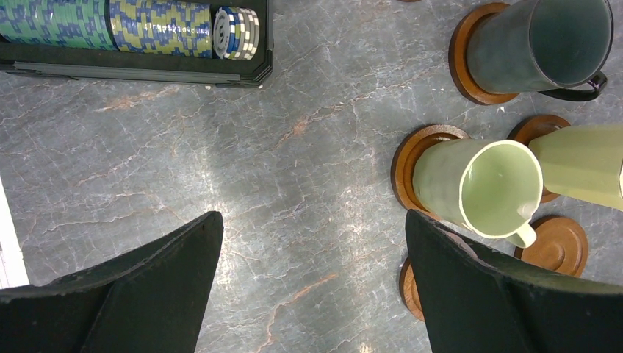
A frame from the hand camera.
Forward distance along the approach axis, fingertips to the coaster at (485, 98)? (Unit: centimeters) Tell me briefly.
That'd be 21.5 cm.
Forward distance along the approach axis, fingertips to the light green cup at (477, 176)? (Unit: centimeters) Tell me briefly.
That'd be 14.0 cm.
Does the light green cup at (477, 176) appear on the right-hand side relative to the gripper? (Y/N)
Y.
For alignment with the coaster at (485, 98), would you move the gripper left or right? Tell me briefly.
Going by the photo, right.
